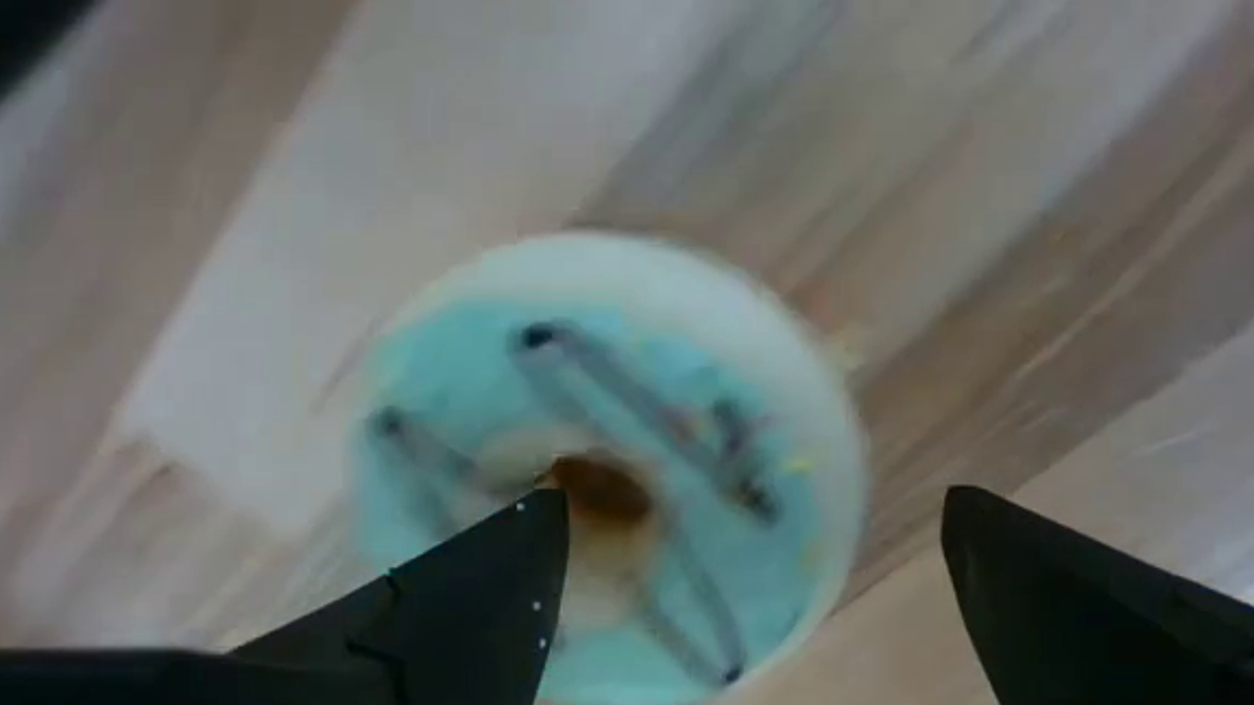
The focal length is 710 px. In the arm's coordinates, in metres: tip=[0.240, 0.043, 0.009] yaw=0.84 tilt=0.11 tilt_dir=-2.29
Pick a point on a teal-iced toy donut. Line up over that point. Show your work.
Teal-iced toy donut: pixel (616, 472)
Going straight down, the gripper lands at: (761, 523)
Error right in the picture ≈ -0.021 m
Error up in the picture ≈ 0.010 m
Picture right, in the arm's axes = (cos(yaw), sin(yaw)) = (cos(0.84), sin(0.84)) = (0.667, 0.745)
Picture up, in the arm's axes = (-sin(yaw), cos(yaw)) = (-0.745, 0.667)
Move = error right × picture right + error up × picture up = -0.021 × (0.667, 0.745) + 0.010 × (-0.745, 0.667) = (-0.021, -0.009) m
Goal = tip + move = (0.240, 0.043) + (-0.021, -0.009) = (0.219, 0.034) m
Distance to move = √((-0.021)² + (-0.009)²) = 0.023 m
Already lined up (within 0.02 m)? 0.023 ≥ 0.02, so no
